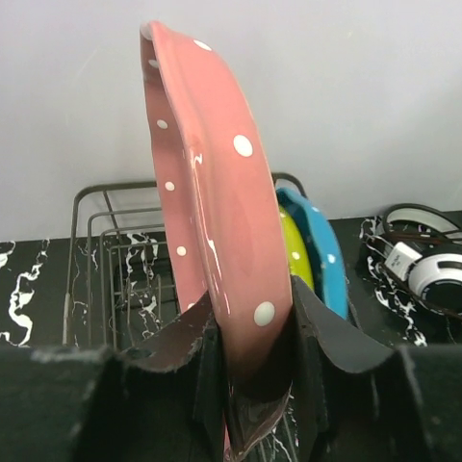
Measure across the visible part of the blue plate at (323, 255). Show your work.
Physical size ≈ 2.9 cm
Edges: (307, 254), (338, 242)
Apparent size = √((338 - 307)² + (254 - 242)²) = 33 px
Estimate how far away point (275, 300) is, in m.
0.109
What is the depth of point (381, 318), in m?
0.501
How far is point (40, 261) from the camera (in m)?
0.453
